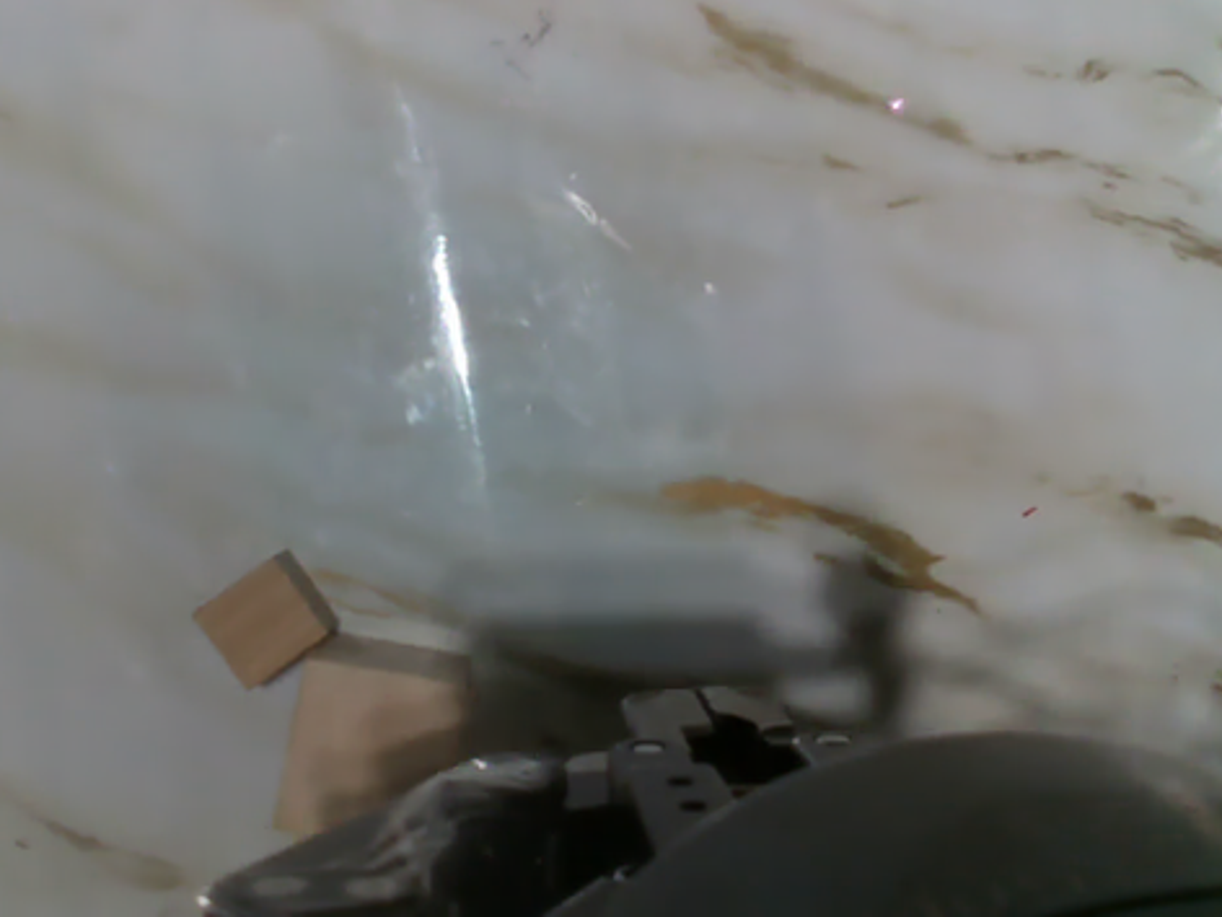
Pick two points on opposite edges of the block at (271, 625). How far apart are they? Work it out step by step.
Physical span ≈ 2.9 cm
Endpoints: (240, 582), (296, 660)
Span in pixels = √((296 - 240)² + (660 - 582)²) = 96 px
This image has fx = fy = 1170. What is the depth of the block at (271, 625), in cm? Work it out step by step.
Depth = focal length × physical span / span in pixels = 1170 × 2.9 / 96 = 35.3 cm
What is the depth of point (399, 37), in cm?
38.3
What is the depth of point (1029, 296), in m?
0.386
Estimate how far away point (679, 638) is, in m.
0.385
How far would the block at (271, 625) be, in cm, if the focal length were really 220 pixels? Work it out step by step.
Depth = focal length × physical span / span in pixels = 220 × 2.9 / 96 = 6.6 cm
